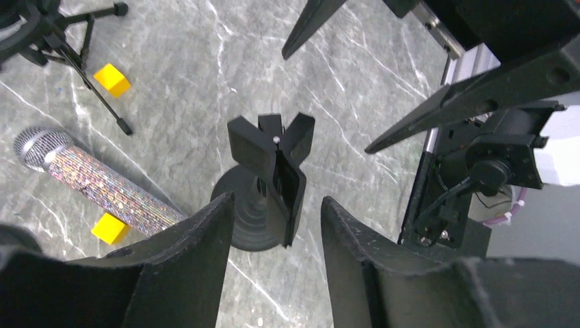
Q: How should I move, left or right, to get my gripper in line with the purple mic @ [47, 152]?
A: left
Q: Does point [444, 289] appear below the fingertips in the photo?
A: yes
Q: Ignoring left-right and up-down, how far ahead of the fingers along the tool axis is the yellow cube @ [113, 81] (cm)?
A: 21.3 cm
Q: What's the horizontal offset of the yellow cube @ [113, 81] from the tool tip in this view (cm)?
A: left by 20.4 cm
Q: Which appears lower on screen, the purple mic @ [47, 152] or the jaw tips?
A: the jaw tips
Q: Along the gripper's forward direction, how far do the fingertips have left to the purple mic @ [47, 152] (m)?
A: 0.117 m
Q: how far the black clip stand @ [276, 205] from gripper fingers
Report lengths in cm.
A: 0.4 cm
